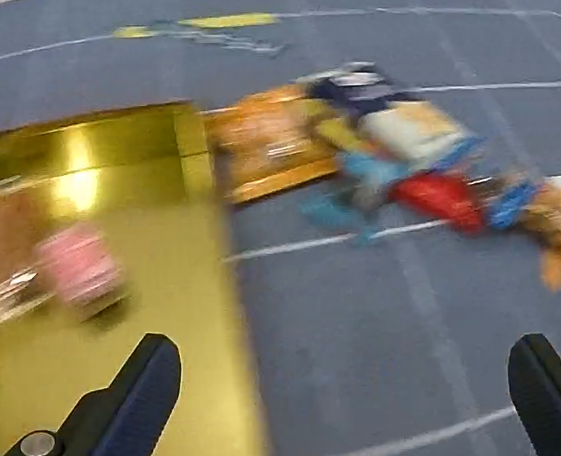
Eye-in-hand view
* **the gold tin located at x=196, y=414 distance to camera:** 23.9 centimeters
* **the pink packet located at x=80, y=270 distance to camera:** 25.6 centimeters
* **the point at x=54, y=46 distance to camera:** 41.5 centimeters
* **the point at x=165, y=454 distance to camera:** 22.6 centimeters
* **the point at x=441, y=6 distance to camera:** 46.9 centimeters
